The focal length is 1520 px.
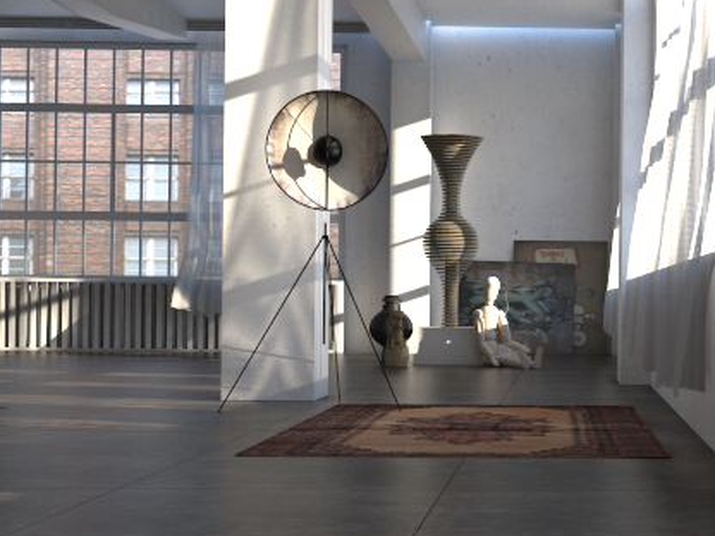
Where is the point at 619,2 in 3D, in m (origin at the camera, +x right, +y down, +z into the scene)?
(2.88, -2.95, 16.70)

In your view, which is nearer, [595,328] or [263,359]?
[263,359]

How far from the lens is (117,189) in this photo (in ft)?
63.2

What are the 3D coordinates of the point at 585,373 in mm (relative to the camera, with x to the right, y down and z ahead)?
(2013, 943, 13443)

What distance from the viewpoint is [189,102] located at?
19.2 meters

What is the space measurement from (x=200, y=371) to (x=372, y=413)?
5176 mm

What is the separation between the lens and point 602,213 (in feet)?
60.6

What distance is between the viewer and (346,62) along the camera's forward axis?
745 inches

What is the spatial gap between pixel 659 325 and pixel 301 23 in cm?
416

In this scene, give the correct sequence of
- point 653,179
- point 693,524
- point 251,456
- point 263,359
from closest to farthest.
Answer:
point 693,524 → point 251,456 → point 653,179 → point 263,359

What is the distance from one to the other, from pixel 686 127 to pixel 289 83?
12.9ft

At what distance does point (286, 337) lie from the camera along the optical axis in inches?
390

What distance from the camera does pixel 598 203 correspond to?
18471 millimetres

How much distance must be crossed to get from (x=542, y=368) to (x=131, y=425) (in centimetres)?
702

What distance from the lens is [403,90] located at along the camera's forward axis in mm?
18447

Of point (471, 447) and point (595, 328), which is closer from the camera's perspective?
point (471, 447)

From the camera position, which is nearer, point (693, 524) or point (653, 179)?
point (693, 524)

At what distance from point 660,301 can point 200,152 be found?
1289 cm

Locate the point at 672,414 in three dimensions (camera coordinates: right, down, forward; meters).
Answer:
(1.79, 0.84, 8.57)

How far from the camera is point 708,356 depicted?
22.2ft

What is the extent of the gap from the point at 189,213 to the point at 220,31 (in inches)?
87.7

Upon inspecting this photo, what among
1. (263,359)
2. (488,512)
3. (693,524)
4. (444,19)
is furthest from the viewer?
(444,19)

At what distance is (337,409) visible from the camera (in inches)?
354
